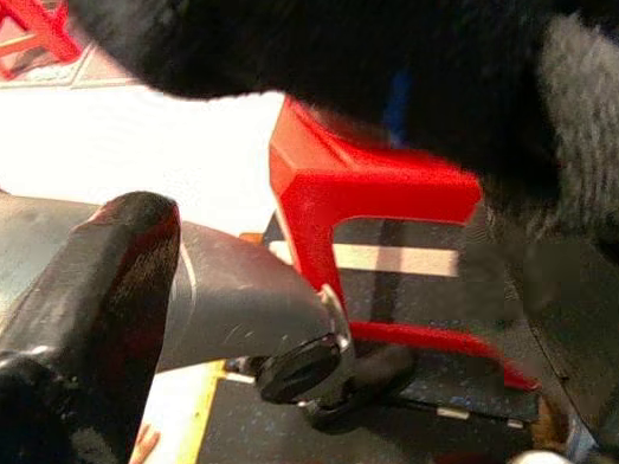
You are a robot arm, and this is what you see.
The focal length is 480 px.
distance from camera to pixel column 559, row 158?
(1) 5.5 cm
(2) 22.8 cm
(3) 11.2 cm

1

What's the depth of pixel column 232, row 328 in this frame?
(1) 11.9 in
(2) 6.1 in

1

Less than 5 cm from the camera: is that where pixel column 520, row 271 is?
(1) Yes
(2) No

2

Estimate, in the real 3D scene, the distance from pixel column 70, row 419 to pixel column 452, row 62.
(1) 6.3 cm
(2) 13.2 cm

1

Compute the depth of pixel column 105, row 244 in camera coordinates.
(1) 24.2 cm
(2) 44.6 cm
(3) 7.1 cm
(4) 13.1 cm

3

